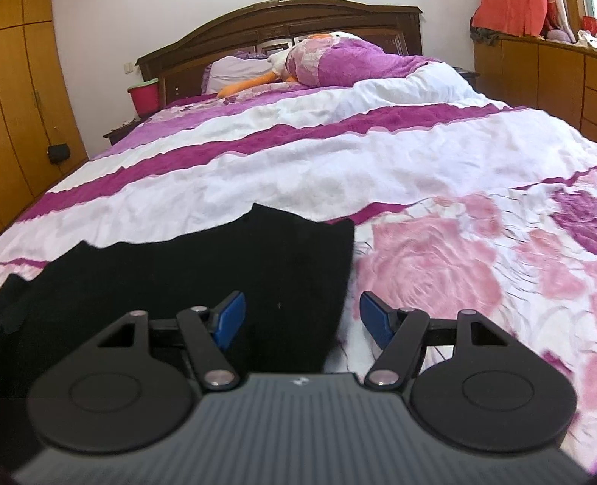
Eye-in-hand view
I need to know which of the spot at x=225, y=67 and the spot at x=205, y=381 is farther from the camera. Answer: the spot at x=225, y=67
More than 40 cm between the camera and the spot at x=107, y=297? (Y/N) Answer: N
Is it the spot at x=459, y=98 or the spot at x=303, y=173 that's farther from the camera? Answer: the spot at x=459, y=98
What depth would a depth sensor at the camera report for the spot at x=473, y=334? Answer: 7.5 cm
